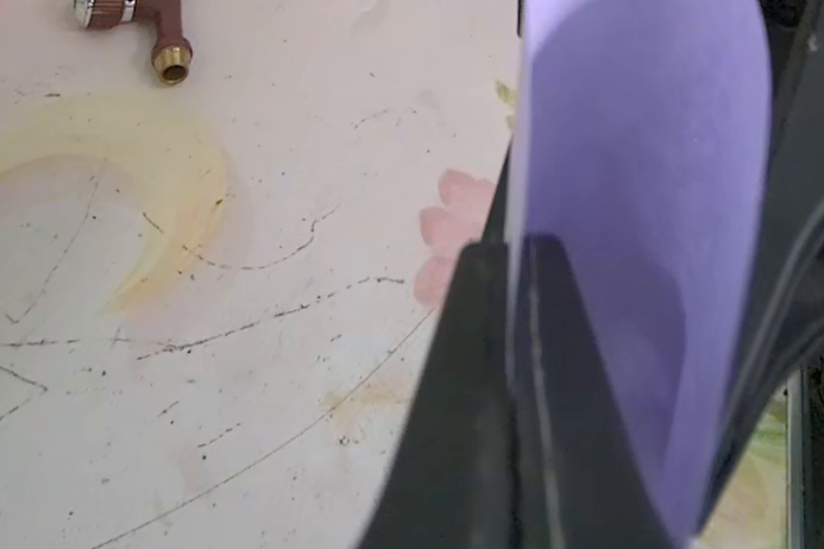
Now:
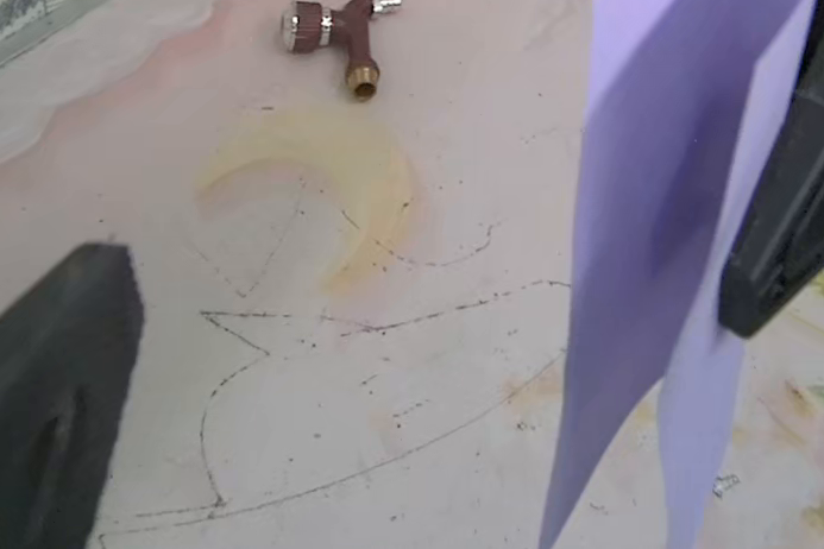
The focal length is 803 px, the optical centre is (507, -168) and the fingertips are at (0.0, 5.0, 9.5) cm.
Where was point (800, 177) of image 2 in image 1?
[768, 292]
